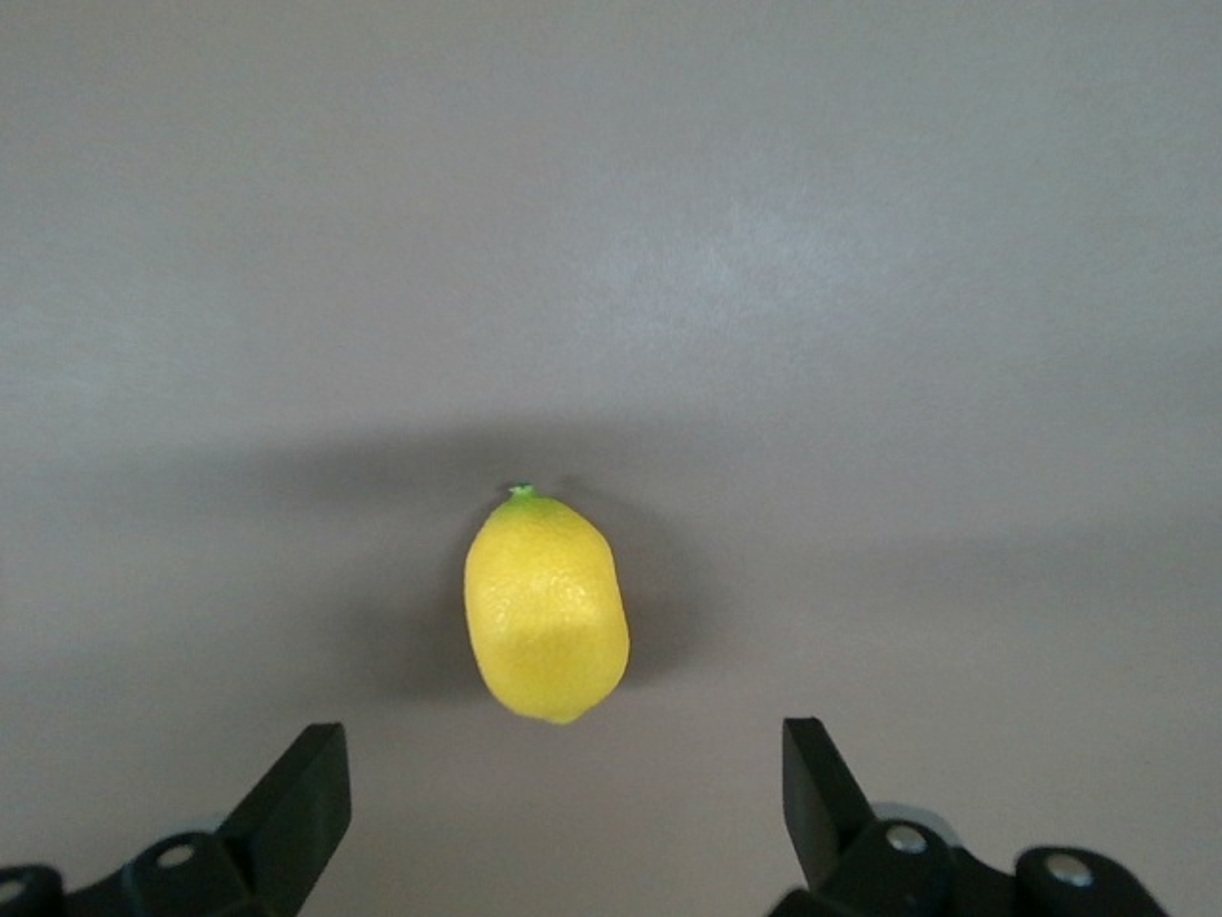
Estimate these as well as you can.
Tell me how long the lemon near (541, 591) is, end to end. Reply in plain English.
The physical length of the lemon near (541, 591) comes to roughly 0.09 m.

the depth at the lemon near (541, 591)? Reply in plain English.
From the lens, the lemon near (541, 591) is about 0.27 m away.

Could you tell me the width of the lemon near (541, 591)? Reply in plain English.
In reality, the lemon near (541, 591) is 0.06 m wide.

